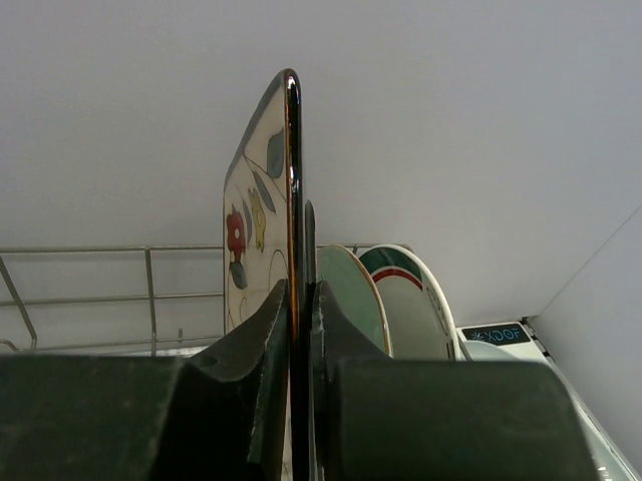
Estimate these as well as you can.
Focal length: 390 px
1. Find the distance between the spot at pixel x=138, y=176 and the camera. In centimeters, please. Format: JSON
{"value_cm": 29.5}
2. camera distance: the spot at pixel x=233, y=360 less than the spot at pixel x=205, y=278? Format: JSON
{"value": true}
3. What depth would a depth sensor at the camera report for the spot at pixel x=194, y=125? In centimeters, please. Format: JSON
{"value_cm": 28.0}
4. What's the distance from my viewpoint to the spot at pixel x=141, y=62? In centimeters, please. Format: JSON
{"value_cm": 24.3}
5. depth from camera for the spot at pixel x=41, y=67
In centimeters, please. Format: JSON
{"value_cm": 23.0}
6. Estimate how far from the lens the spot at pixel x=70, y=87 is. In centimeters, please. Format: JSON
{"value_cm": 24.2}
